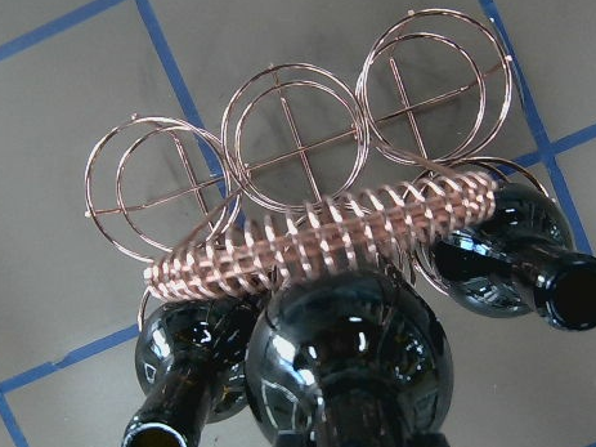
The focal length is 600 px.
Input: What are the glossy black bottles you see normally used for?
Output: They are normally used to hold liquids, such as wine.
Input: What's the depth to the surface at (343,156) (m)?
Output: 0.466
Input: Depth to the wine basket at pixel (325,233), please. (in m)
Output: 0.144
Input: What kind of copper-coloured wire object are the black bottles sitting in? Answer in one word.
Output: Rack
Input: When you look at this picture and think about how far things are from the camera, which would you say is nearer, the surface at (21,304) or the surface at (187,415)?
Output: surface at (187,415)
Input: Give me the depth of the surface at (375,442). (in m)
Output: 0.138
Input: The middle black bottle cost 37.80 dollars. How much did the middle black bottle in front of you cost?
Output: The middle black bottle cost 37.80 dollars.
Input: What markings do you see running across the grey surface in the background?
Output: Straight blue lines
